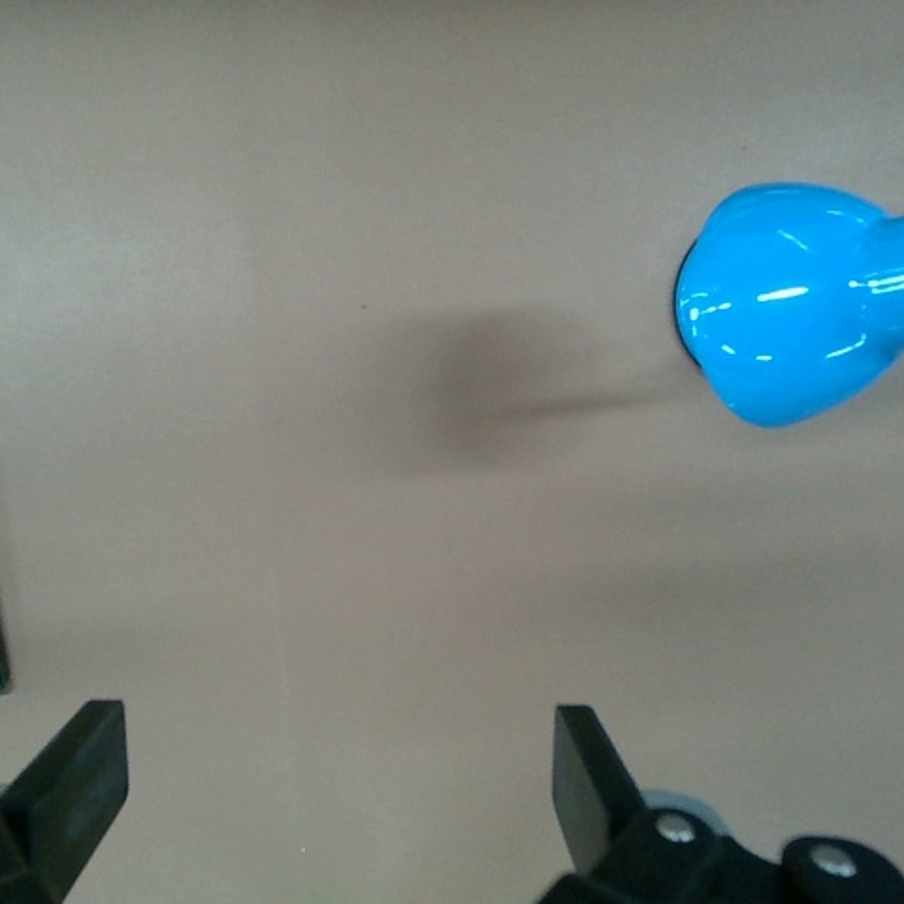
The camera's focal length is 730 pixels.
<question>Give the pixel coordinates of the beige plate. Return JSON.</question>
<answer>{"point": null}</answer>
